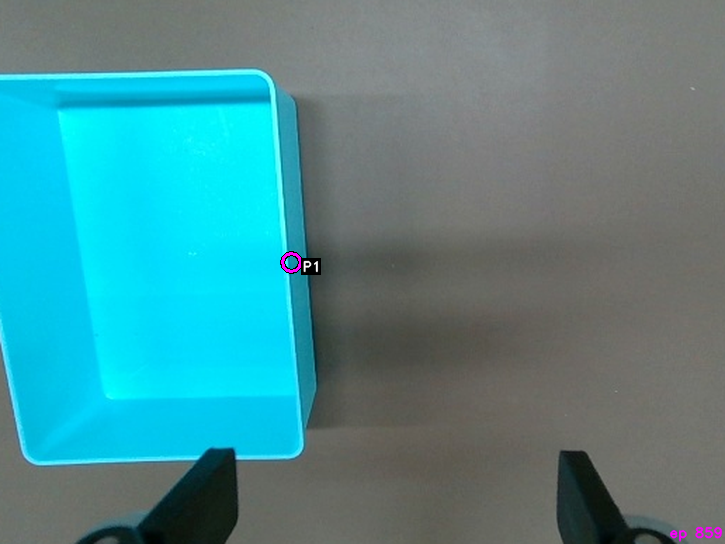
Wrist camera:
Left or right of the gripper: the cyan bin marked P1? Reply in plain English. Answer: The cyan bin marked P1 is positioned to the gripper's left.
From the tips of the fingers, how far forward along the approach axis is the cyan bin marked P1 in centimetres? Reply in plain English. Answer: In the pointing direction, the distance still to close between the jaws and the cyan bin marked P1 is 28.5 cm.
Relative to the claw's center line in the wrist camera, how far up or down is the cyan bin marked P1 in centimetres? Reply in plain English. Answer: Aligning the fingers with the cyan bin marked P1, as seen in the wrist camera, takes a vertical move of 3.0 cm up.
